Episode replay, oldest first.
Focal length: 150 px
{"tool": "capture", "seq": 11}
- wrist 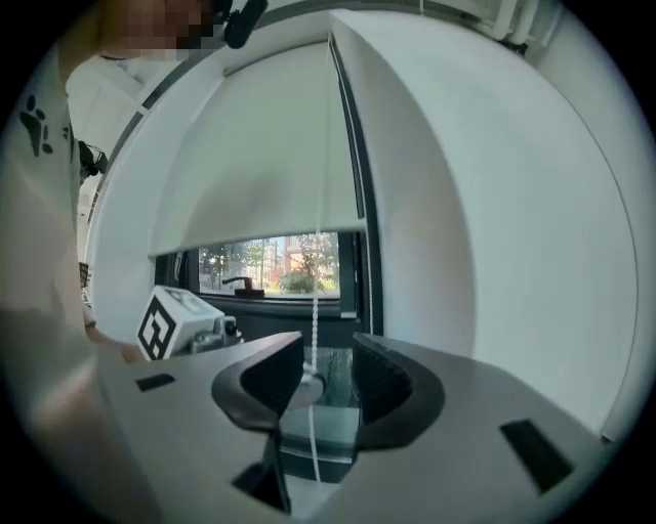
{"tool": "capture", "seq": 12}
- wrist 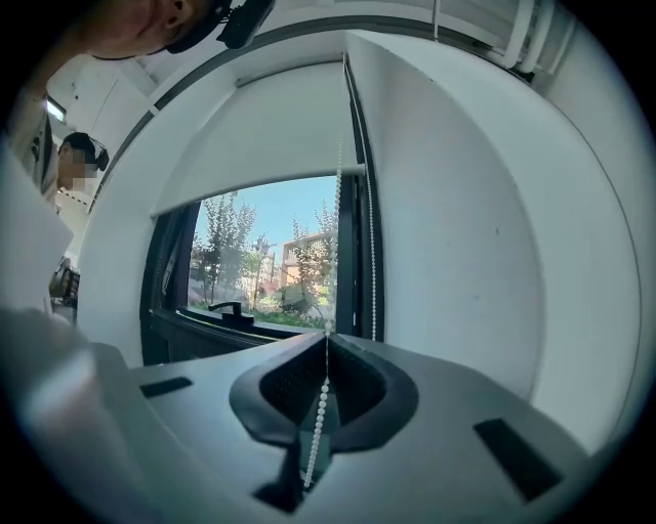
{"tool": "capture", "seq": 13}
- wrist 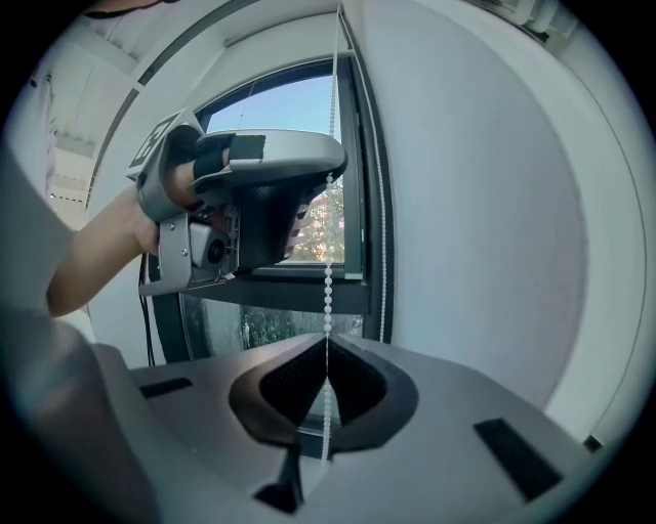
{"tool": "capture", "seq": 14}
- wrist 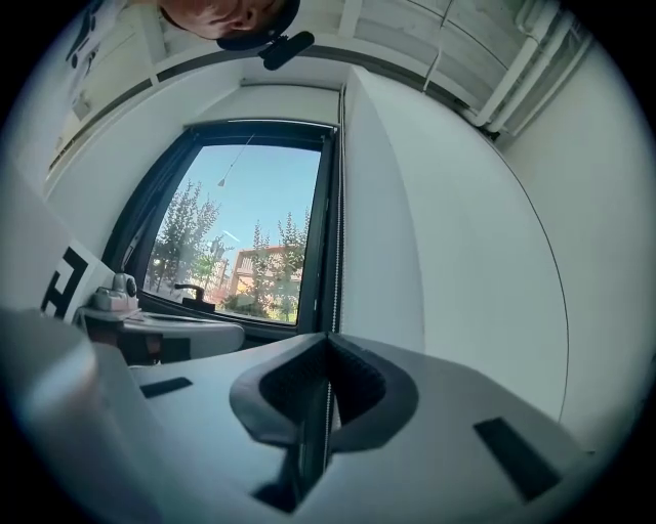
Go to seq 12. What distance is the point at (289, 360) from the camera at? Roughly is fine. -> 67 millimetres
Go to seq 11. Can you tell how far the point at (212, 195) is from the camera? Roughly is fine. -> 334 millimetres
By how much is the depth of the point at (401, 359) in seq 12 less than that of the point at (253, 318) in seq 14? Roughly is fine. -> 321 millimetres
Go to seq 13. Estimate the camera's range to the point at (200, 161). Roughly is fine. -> 95 millimetres
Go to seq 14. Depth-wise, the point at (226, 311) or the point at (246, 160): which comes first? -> The point at (226, 311)
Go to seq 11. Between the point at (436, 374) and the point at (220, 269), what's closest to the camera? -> The point at (436, 374)
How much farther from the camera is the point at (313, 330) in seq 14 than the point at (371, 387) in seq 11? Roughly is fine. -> 233 millimetres
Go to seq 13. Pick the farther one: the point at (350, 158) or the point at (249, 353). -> The point at (350, 158)
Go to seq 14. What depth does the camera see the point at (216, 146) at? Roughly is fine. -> 533 millimetres
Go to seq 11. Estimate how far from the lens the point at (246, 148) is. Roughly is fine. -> 339 millimetres
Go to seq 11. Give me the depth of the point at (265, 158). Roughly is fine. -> 321 millimetres
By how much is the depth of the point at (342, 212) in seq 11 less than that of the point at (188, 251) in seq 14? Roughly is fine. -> 142 millimetres
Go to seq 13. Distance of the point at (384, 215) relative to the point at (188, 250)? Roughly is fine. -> 254 millimetres
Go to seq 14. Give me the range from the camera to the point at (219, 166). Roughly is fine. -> 507 millimetres
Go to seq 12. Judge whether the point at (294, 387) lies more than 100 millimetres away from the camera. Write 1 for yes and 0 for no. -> 0
